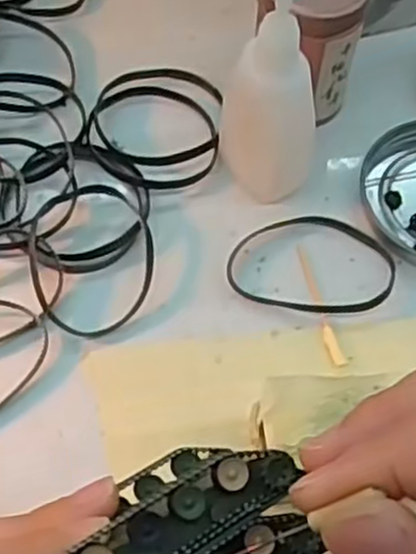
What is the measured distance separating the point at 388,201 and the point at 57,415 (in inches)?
6.78

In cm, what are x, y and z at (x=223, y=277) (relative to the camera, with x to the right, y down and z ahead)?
(0.6, 0.0, 32.9)

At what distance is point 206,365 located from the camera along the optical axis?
1.009 ft

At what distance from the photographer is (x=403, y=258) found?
0.33 metres

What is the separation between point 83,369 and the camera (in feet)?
1.00

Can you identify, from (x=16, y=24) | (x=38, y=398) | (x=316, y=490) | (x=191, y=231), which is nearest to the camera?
(x=316, y=490)

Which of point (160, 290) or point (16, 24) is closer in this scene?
point (160, 290)

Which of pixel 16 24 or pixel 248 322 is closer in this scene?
pixel 248 322

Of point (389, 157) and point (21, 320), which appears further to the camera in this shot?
point (389, 157)

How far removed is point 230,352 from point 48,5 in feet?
0.69

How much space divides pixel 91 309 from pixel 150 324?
0.03m

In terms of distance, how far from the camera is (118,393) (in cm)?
30.0

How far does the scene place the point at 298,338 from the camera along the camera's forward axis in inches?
12.34

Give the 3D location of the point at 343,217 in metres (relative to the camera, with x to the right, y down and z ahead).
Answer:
(0.060, -0.026, 0.346)

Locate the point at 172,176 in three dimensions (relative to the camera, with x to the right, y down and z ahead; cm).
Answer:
(-1.6, -4.4, 35.5)

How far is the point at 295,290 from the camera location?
326 mm

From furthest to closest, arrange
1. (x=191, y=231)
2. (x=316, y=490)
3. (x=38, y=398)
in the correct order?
(x=191, y=231) > (x=38, y=398) > (x=316, y=490)

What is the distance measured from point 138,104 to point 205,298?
0.11m

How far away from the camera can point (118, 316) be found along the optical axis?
31.7cm

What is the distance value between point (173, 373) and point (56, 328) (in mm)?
50

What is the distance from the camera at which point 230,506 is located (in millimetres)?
182

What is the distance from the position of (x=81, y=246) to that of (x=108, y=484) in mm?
153

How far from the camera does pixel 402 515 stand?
0.470ft
